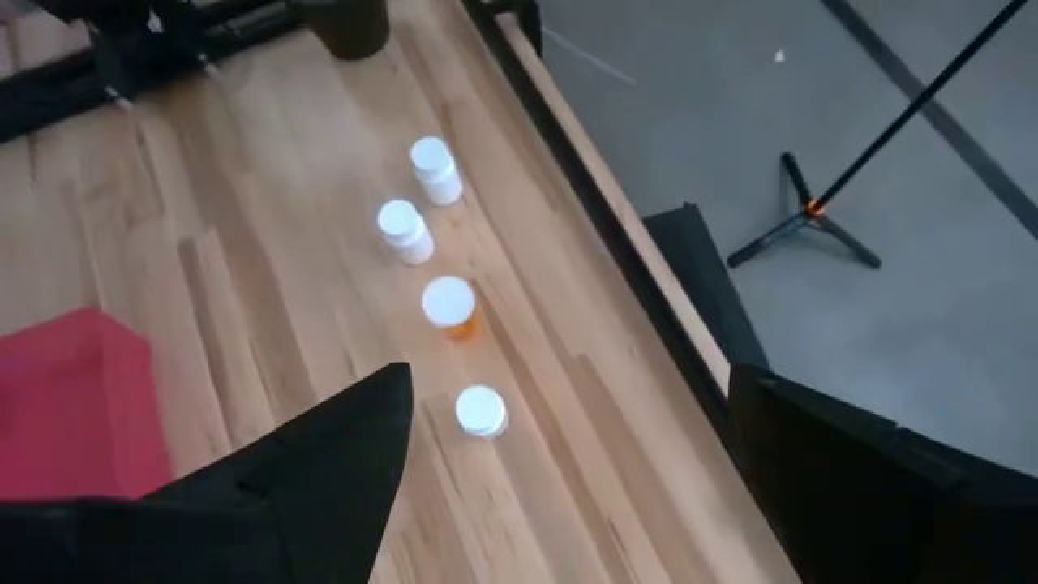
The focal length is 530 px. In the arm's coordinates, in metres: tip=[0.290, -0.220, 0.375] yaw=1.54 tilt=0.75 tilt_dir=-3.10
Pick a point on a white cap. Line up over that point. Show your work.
White cap: pixel (480, 412)
Going straight down, the gripper lands at: (567, 476)
Error right in the image: about -0.068 m
Error up in the image: about 0.044 m
Image right, in the arm's axes = (cos(yaw), sin(yaw)) = (cos(1.54), sin(1.54)) = (0.031, 1.000)
Image up, in the arm's axes = (-sin(yaw), cos(yaw)) = (-1.000, 0.031)
Move = error right * image right + error up * image up = -0.068 * (0.031, 1.000) + 0.044 * (-1.000, 0.031) = (-0.046, -0.067) m
New position = tip + move = (0.290, -0.220) + (-0.046, -0.067) = (0.244, -0.287) m
Length of the move = sqrt((-0.046)^2 + (-0.067)^2) = 0.081 m
Lined up to begin with (within 0.02 m)? 0.081 >= 0.02, so no
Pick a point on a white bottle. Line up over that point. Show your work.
White bottle: pixel (401, 224)
Going straight down, the gripper lands at: (567, 476)
Error right in the image: about -0.146 m
Error up in the image: about 0.211 m
Image right, in the arm's axes = (cos(yaw), sin(yaw)) = (cos(1.54), sin(1.54)) = (0.031, 1.000)
Image up, in the arm's axes = (-sin(yaw), cos(yaw)) = (-1.000, 0.031)
Move = error right * image right + error up * image up = -0.146 * (0.031, 1.000) + 0.211 * (-1.000, 0.031) = (-0.216, -0.139) m
New position = tip + move = (0.290, -0.220) + (-0.216, -0.139) = (0.074, -0.359) m
Length of the move = sqrt((-0.216)^2 + (-0.139)^2) = 0.257 m
Lined up to begin with (within 0.02 m)? 0.257 >= 0.02, so no
